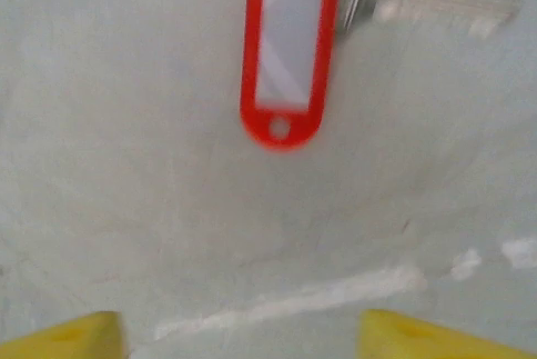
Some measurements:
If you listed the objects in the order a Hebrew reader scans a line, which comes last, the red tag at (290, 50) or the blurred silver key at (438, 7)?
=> the red tag
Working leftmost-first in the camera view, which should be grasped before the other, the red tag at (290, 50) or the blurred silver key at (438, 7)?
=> the red tag
